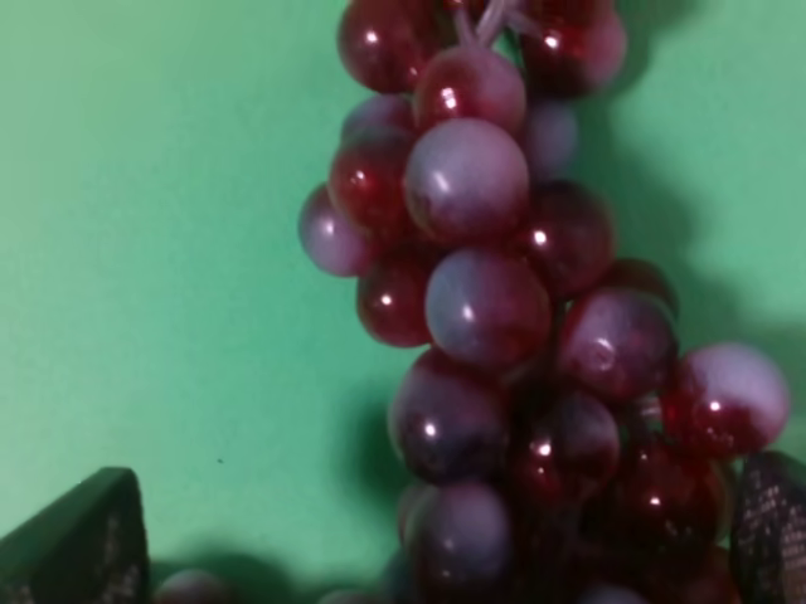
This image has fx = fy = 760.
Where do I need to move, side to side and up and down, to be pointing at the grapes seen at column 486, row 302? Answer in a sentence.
Relative to where the gripper currently aims, the grapes seen at column 486, row 302 lie 8 millimetres to the right and 33 millimetres up.

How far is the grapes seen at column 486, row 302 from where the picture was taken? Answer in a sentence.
The range from the camera to the grapes seen at column 486, row 302 is 108 millimetres.

